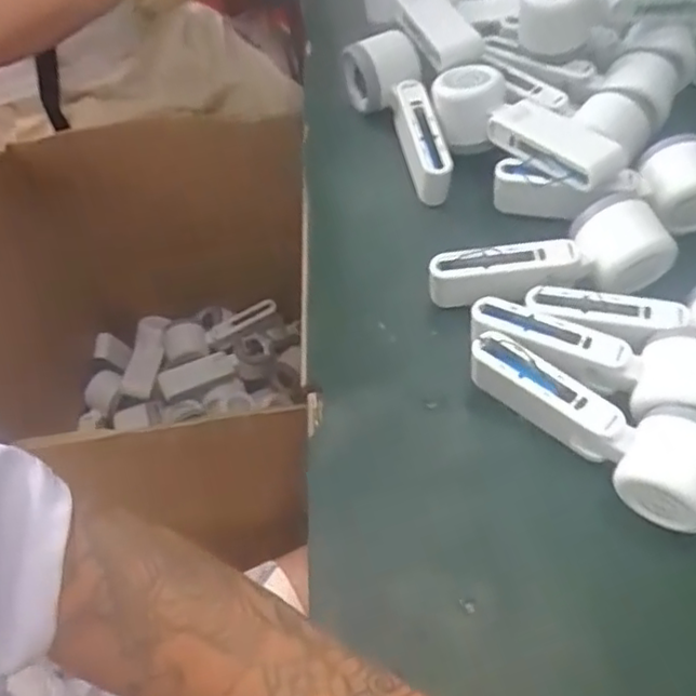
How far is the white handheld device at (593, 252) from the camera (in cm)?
48.0
